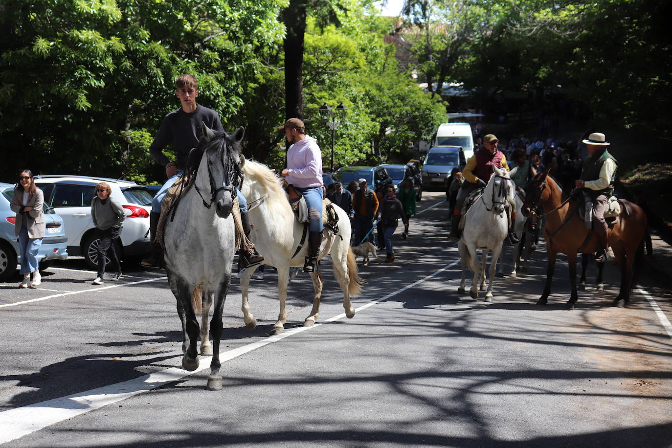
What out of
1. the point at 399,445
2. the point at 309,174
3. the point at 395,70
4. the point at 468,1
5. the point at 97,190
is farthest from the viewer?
the point at 468,1

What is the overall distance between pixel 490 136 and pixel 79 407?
9.13 meters

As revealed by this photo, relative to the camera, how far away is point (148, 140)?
72.5ft

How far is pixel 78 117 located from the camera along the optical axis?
19.4m

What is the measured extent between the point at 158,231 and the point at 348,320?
4224 mm

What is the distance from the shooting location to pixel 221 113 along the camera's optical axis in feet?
72.1

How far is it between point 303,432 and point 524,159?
11657 millimetres

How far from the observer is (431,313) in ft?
37.1

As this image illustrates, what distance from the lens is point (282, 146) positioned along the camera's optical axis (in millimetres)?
33250

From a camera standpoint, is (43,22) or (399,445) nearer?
(399,445)

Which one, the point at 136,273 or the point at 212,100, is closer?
the point at 136,273

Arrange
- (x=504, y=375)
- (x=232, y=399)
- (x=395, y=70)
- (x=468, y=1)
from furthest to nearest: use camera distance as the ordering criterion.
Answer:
(x=468, y=1) > (x=395, y=70) > (x=504, y=375) > (x=232, y=399)

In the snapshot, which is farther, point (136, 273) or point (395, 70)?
point (395, 70)

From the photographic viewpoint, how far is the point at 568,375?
738 centimetres

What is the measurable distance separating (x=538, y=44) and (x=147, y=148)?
1086 inches

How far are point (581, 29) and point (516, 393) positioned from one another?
2740 centimetres

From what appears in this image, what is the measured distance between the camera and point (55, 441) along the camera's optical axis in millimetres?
4961

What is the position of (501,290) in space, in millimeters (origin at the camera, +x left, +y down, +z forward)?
(-3328, 1342, 14156)

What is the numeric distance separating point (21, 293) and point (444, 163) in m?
28.9

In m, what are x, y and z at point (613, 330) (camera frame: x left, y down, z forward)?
(-4.04, 1.56, 10.26)

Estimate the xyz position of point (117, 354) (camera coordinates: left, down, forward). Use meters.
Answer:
(2.42, 1.45, 7.78)

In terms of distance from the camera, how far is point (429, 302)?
12.5 meters

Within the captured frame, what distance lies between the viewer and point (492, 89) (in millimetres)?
71688
